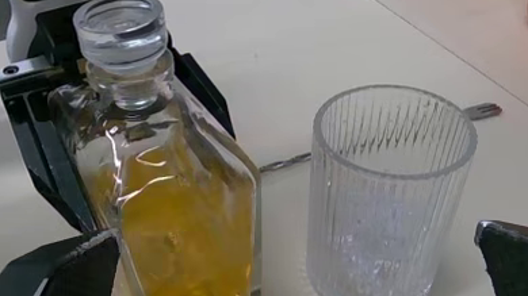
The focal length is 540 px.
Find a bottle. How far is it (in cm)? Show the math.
Position in the image: (169, 181)
Opposite edges: (93, 212), (250, 161)
Apparent size = √((250 - 93)² + (212 - 161)²) = 165 px
Real size ≈ 5.8 cm
Depth = focal length × real size / apparent size = 540 × 5.8 / 165 = 19.0 cm
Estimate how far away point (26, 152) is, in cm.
20.2
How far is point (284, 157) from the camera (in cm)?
35.7
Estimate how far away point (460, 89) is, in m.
0.413
